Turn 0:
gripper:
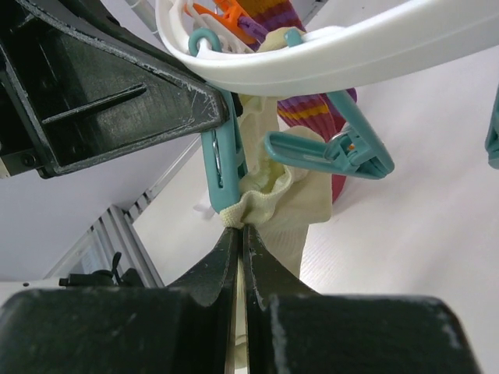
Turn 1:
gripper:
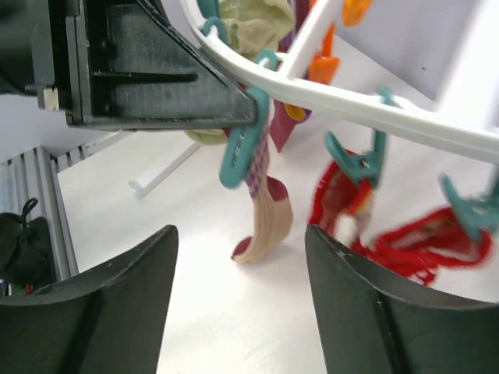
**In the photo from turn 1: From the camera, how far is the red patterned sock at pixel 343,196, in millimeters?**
179

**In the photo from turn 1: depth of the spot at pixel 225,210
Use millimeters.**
522

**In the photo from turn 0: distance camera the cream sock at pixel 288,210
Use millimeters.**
153

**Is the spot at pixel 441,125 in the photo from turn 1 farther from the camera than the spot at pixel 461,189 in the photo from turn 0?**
no

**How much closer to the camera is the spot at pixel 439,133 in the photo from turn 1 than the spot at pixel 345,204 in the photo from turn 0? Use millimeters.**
308

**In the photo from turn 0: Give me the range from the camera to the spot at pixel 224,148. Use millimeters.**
129

